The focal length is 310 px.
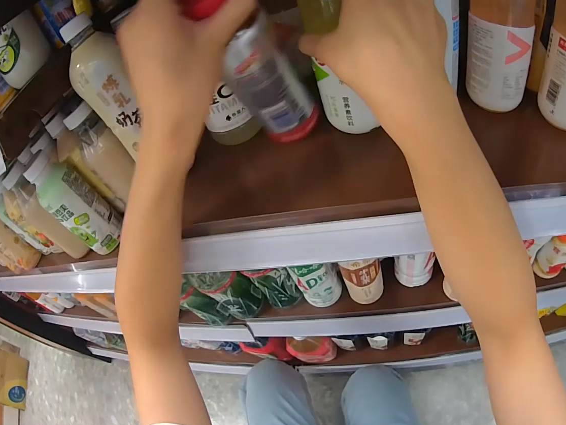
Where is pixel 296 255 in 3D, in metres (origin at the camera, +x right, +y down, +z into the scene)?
(0.012, 0.038, 0.272)

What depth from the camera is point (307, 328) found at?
57.0cm

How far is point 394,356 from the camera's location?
739mm

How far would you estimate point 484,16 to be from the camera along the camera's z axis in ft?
0.646

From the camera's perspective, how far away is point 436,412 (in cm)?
71.2

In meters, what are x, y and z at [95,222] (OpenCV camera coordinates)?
(-0.252, 0.010, 0.364)

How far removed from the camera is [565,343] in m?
0.653

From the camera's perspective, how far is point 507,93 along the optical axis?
0.758ft

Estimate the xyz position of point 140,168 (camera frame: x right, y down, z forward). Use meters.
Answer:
(-0.096, -0.030, 0.194)

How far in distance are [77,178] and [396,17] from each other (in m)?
0.384

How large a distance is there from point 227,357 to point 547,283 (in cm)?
87.4

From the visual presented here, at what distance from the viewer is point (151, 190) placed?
195 millimetres

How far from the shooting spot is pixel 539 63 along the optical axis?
222 mm

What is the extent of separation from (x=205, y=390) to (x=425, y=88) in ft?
3.778

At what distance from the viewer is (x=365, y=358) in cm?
75.3
